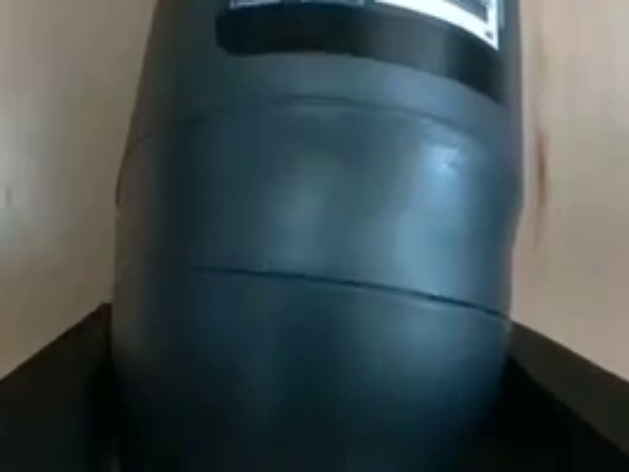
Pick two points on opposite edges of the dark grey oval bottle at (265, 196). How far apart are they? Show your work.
Real size ≈ 4.1 cm
Endpoints: (117, 191), (517, 207)
Apparent size = √((517 − 117)² + (207 − 191)²) = 400 px
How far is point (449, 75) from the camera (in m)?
0.074
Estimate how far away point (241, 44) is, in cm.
7.3
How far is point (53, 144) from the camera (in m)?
0.104
